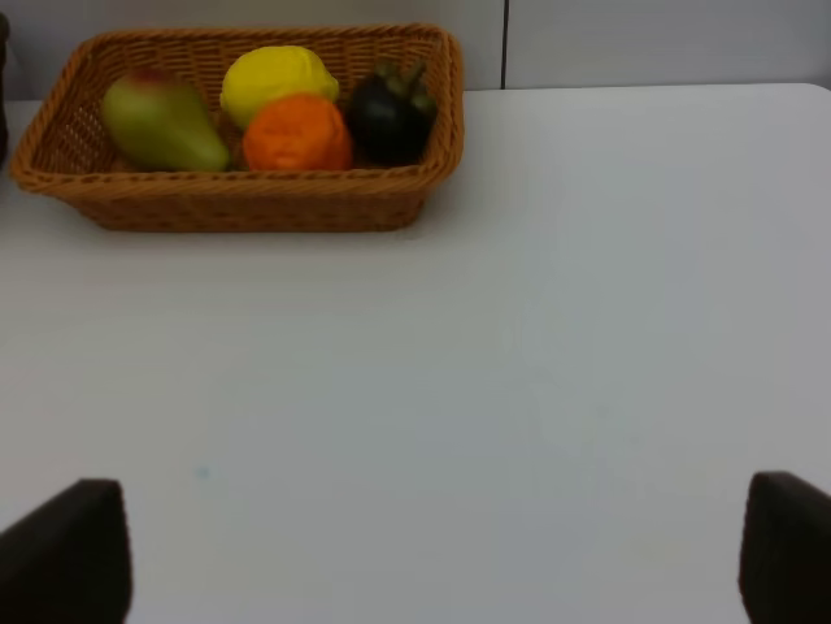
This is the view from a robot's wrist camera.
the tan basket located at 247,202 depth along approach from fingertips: 40.3 centimetres
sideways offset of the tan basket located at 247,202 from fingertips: left by 11.1 centimetres
